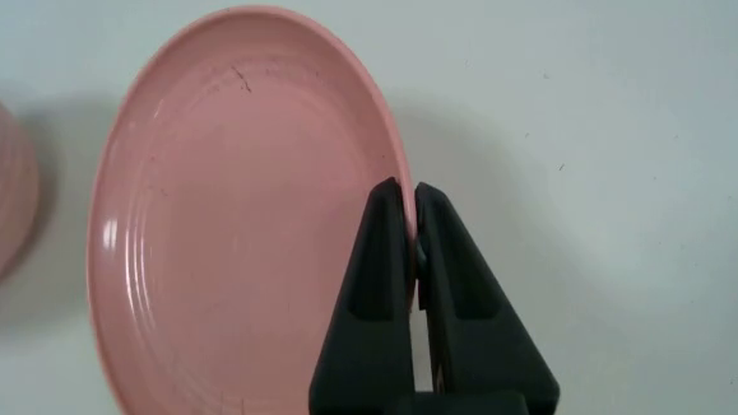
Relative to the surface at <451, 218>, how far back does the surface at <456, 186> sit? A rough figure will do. 4 inches.
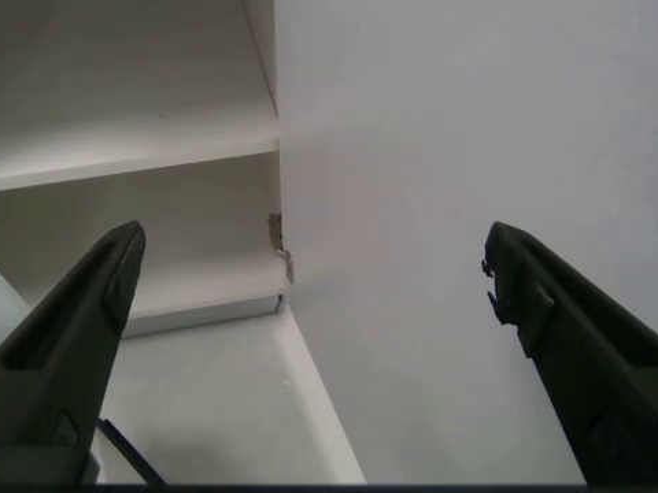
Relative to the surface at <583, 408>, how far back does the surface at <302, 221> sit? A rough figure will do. 16 inches.
